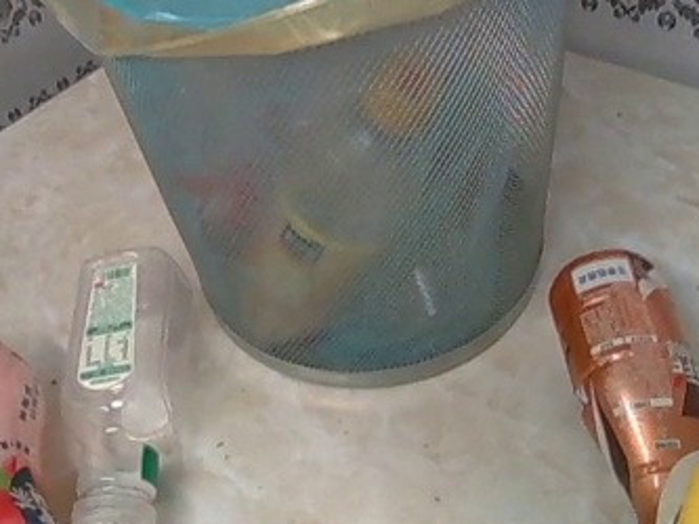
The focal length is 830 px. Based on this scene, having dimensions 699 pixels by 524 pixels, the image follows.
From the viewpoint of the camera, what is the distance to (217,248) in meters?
0.422

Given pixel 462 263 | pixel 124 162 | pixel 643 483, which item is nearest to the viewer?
pixel 643 483

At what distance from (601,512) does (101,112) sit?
50.2cm

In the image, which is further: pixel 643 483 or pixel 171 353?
pixel 171 353

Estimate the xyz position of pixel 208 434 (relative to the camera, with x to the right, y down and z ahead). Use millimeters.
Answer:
(-78, 95, 460)

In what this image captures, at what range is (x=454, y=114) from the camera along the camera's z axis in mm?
343

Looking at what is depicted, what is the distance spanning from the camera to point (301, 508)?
0.424 m

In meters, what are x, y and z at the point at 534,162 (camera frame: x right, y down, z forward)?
(0.089, -0.049, 0.410)

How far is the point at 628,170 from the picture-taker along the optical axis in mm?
565

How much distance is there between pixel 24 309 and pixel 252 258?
21.9 cm

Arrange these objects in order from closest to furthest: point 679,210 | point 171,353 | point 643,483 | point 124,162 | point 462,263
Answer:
point 643,483 → point 462,263 → point 171,353 → point 679,210 → point 124,162

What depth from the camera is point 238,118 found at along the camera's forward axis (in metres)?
0.331

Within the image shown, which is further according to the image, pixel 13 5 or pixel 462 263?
pixel 13 5

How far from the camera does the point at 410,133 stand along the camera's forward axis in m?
0.340

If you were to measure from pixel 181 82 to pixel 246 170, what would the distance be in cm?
5.2

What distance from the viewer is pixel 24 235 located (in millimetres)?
594

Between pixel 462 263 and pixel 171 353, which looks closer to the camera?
pixel 462 263

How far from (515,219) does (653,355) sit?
0.090 meters

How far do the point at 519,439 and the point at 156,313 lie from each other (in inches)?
7.90

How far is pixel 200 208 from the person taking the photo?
15.75 inches

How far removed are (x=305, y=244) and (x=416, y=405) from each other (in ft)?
0.409

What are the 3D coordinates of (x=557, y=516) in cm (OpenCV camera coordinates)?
(9.6, 11.9, 40.9)

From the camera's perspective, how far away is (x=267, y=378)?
1.580 feet
